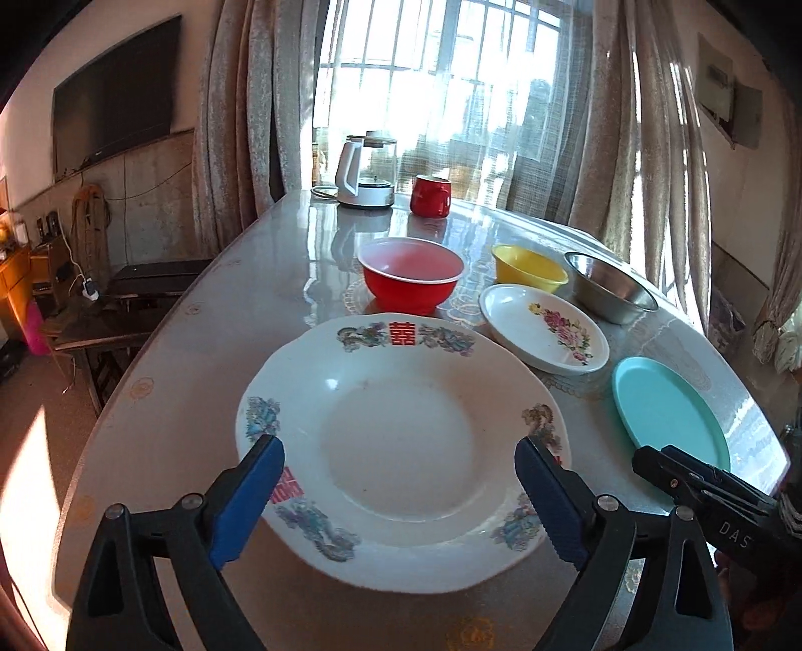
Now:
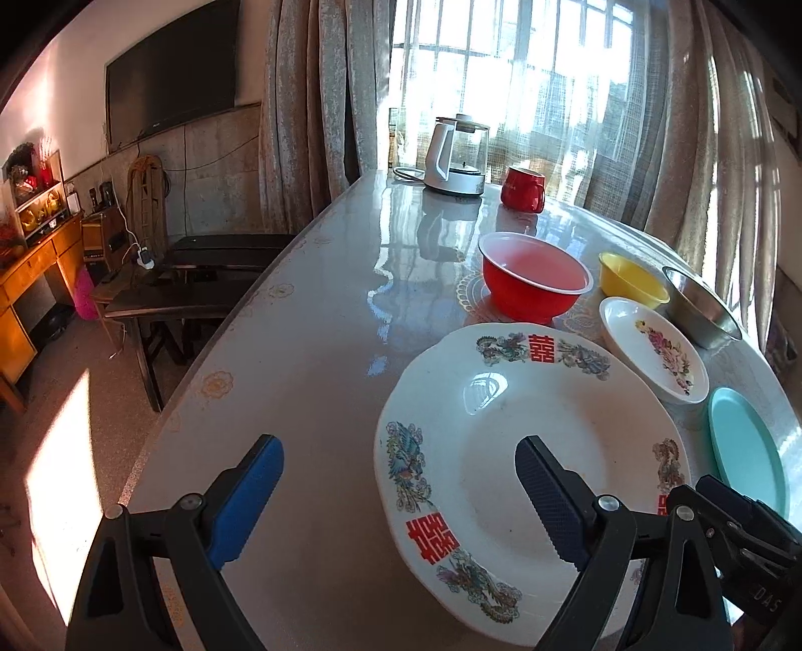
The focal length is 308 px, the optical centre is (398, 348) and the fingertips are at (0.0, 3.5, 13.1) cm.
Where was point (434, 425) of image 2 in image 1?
[294, 401]
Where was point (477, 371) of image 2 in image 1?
[338, 357]
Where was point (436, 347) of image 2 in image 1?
[299, 339]
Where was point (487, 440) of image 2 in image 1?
[347, 413]
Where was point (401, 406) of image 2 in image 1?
[263, 385]
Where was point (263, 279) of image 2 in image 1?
[181, 300]
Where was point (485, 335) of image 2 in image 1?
[346, 326]
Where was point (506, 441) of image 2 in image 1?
[366, 415]
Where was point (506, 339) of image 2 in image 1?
[366, 328]
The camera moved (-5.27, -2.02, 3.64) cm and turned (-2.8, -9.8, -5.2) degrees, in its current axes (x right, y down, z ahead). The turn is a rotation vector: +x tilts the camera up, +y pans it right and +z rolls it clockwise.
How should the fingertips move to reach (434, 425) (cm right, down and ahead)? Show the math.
Match in image 1: (294, 401)
Lens distortion: too large to triangulate
Estimated depth ≈ 14.8 cm
Right of the camera = (x − centre x) × depth / focal length = (434 − 398) × 14.8 / 308 = 1.7 cm
Down from the camera = (y − centre y) × depth / focal length = (425 − 348) × 14.8 / 308 = 3.7 cm
Offset = (right, down, depth) − fingertips = (1.7, 3.7, 14.8) − (0.0, 3.5, 13.1) = (1.7, 0.2, 1.7) cm
Would closing now pinch that exact spot? no
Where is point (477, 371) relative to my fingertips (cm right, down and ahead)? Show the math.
Match in image 1: (338, 357)
Lens distortion: small
With the camera's turn undone = (338, 357) rotated by (2.8, 9.8, 5.2) degrees = (391, 339)
Parallax in x = 391 − 477 = -86 px
Pixels from centre = 391 − 398 = -7 px
Depth = (focal length × move right − pixels from centre × move ahead) / parallax = (308 × (-5.27) − (-7) × 3.64) / (-86) = (-1623.16 − (-25.48)) / (-86) = -1597.68 / (-86) = 18.6 cm
Right of the camera ≈ 4.9 cm
Down from the camera ≈ 1.4 cm
Offset = (right, down, depth) − fingertips = (4.9, 1.4, 18.6) − (0.0, 3.5, 13.1) = (4.9, -2.1, 5.5) cm
Would closing now pinch that exact spot? no
